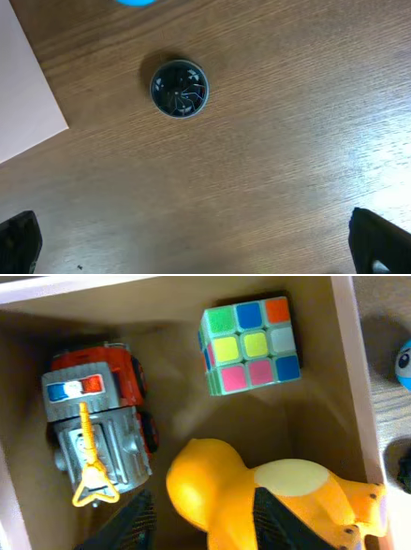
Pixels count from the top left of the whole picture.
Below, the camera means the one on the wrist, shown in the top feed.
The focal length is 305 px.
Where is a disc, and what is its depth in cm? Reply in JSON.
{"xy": [179, 88], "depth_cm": 26.7}
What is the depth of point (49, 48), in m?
0.299
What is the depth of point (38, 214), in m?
0.347
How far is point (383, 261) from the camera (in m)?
0.076
